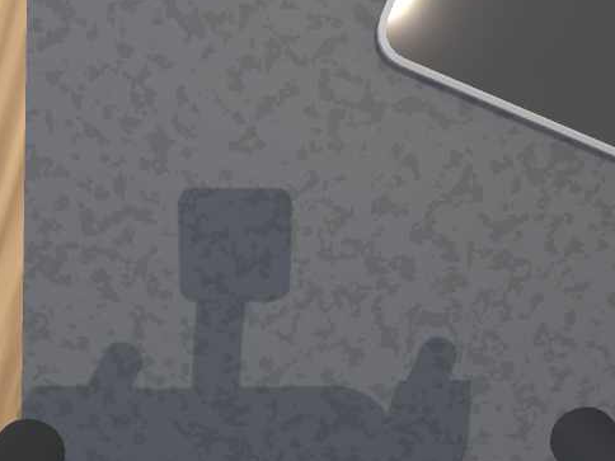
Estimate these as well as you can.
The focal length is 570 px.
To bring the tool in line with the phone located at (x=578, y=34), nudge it right.
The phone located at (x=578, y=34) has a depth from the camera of 0.17 m.
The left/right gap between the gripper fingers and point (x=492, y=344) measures 0.06 m to the right.
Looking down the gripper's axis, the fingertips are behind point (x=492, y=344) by 0.09 m.
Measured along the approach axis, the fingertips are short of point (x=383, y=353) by 0.09 m.
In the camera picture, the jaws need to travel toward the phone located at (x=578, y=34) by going up.
